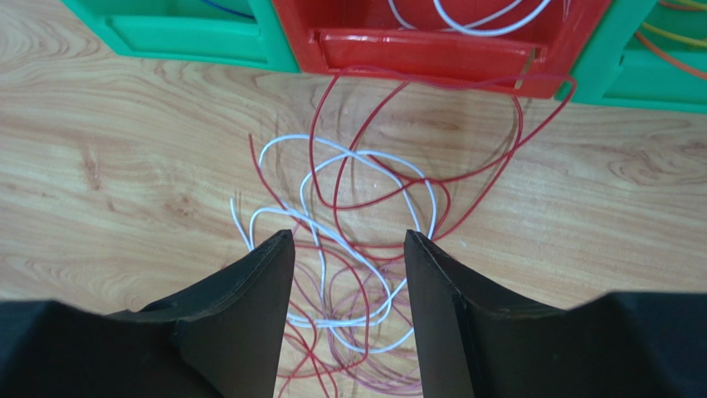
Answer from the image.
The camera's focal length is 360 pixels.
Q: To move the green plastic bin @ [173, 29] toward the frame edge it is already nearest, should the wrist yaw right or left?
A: right
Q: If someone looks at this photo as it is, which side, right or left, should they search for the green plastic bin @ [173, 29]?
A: left
